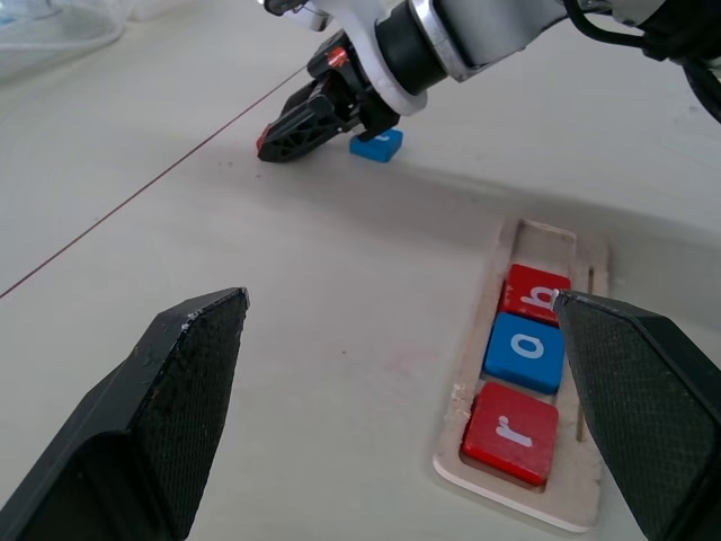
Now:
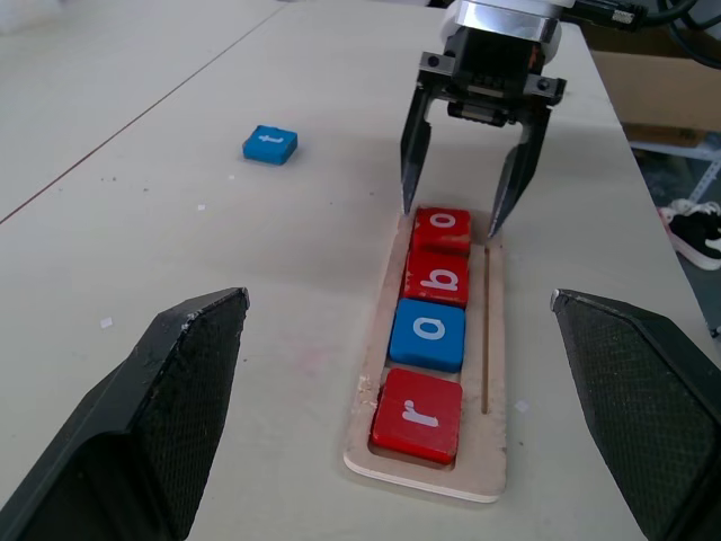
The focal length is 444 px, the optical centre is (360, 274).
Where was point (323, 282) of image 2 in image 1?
[422, 286]
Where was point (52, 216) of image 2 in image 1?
[176, 197]
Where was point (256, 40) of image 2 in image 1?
hidden
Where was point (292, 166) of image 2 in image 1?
[396, 164]
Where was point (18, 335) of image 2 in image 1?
[147, 304]
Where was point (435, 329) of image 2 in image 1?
[533, 348]
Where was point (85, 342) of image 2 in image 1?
hidden
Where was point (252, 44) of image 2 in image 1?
hidden
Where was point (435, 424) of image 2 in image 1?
[528, 444]
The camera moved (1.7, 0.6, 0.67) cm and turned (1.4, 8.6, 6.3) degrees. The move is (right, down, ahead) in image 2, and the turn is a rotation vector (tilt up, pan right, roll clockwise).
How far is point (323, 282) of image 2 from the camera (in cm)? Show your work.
In image 1: (422, 286)
Lens distortion: small
With the camera's turn undone = (422, 286) rotated by (-1.4, -8.6, -6.3) degrees = (357, 294)
Shift in x = 357 − 323 = 34 px
Pixels from centre = 357 − 360 = -3 px
Depth = (focal length × move right − pixels from centre × move ahead) ÷ shift = (444 × 1.7 − (-3) × 0.67) ÷ 34 = (754.8 − (-2.01)) ÷ 34 = 756.81 ÷ 34 = 22.3 cm
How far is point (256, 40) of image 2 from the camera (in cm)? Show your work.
In image 1: hidden, so can't triangulate
Estimated depth ≈ 48.7 cm
